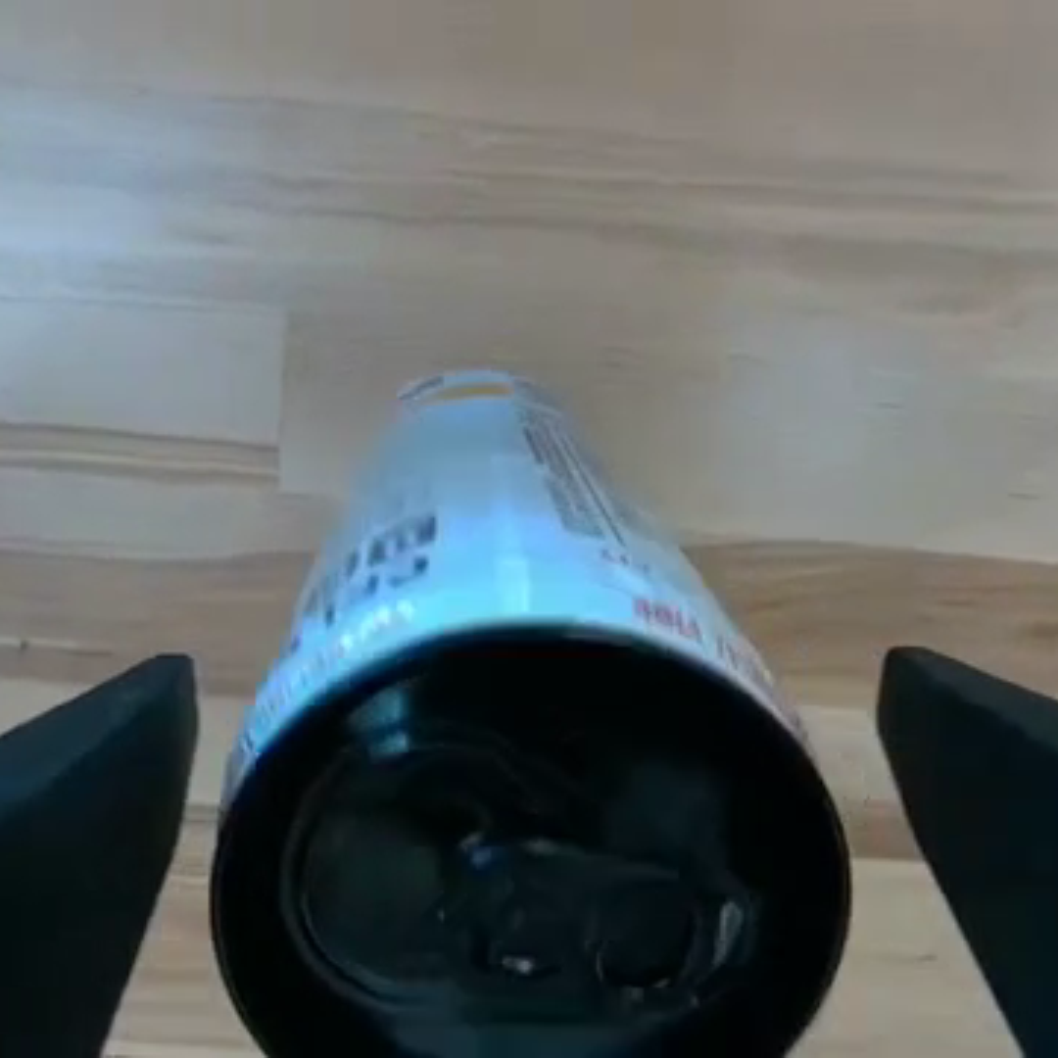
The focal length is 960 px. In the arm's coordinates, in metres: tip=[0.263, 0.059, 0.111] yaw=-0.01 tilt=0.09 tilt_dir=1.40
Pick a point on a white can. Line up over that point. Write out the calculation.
White can: pixel (515, 794)
Going straight down, the gripper lands at: (538, 703)
Gap right in the image ≈ -0.005 m
Gap up in the image ≈ 0.007 m, ignoring height (the point only appears below the landing spot because of the viewpoint)
Image right, in the arm's axes = (cos(yaw), sin(yaw)) = (cos(-0.01), sin(-0.01)) = (1.000, -0.010)
Image up, in the arm's axes = (-sin(yaw), cos(yaw)) = (0.010, 1.000)
Move = gap right · image right + gap up · image up = -0.005 · (1.000, -0.010) + 0.007 · (0.010, 1.000) = (-0.005, 0.007) m
New position = tip + move = (0.263, 0.059) + (-0.005, 0.007) = (0.258, 0.066) m
Length of the move = √((-0.005)² + 0.007²) = 0.009 m
Lined up before the move (within 0.02 m)? 0.009 < 0.02, so yes
